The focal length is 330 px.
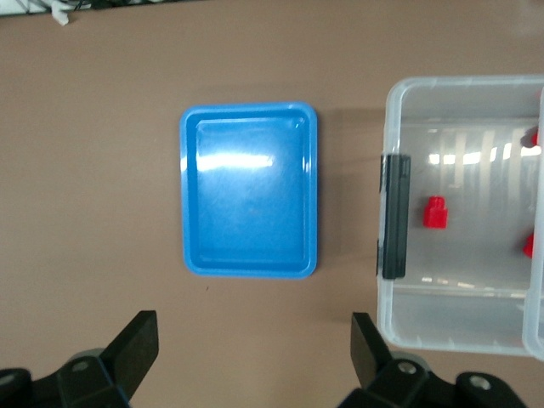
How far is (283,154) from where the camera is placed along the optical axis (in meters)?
0.64

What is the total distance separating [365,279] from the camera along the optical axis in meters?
0.65

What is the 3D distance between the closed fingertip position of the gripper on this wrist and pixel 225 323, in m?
0.57

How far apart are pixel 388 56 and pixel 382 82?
0.05 meters

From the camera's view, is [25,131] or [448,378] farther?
[25,131]

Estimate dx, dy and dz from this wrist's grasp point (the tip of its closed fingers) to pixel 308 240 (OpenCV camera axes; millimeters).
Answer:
(74, 1, 467)

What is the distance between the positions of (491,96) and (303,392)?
0.64 m

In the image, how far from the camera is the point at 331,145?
63.1 centimetres

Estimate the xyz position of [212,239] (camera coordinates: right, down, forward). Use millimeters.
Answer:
(-127, 65, 677)

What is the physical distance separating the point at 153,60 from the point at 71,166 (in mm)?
285

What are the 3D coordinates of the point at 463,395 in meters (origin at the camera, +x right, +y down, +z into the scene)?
(0.053, 0.053, 0.092)

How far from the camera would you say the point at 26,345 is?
2.486ft

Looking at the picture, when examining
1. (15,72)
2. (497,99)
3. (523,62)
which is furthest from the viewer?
(15,72)

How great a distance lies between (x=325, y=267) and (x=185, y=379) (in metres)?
0.40

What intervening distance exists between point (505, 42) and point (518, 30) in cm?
2.7

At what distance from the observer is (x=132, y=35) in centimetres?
65.9

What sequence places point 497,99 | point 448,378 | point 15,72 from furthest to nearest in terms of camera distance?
1. point 15,72
2. point 448,378
3. point 497,99

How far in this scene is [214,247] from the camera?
67.9 cm

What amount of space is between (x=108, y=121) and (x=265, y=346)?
22.56 inches

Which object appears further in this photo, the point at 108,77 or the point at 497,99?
the point at 108,77

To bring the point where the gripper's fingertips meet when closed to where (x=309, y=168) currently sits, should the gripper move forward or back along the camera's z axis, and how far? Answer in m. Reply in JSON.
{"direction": "forward", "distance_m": 0.451}

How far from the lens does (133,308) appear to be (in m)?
0.71

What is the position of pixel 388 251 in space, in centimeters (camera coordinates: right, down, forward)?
(16.2, 6.2, 46.8)

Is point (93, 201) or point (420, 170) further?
point (93, 201)

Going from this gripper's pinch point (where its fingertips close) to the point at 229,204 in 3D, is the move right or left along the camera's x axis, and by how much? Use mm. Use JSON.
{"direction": "left", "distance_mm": 80}

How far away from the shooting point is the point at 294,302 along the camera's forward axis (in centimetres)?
66.9

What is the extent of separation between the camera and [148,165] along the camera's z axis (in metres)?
0.68
